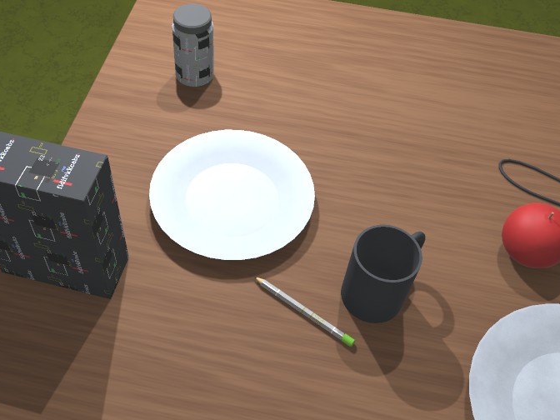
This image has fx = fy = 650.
(1) Is the pencil at [307, 312] more than 0.46 metres from where the picture was taken?
Options: Yes | No
Solution: Yes
(2) How distant is the jar at [193, 44] from point [207, 87]?
Options: 0.182 metres | 0.367 metres | 0.091 metres
Solution: 0.091 metres
(3) Tell me if point [259, 140] is nearer to the camera than 1.7 metres.
Options: Yes | No
Solution: Yes
(4) whether point [323, 77] is farther from the viewer than the box at [44, 210]
Options: No | Yes
Solution: Yes
(5) the depth at point [200, 180]?
Options: 2.118 metres | 1.390 metres | 0.599 metres | 0.913 metres
Solution: 0.913 metres
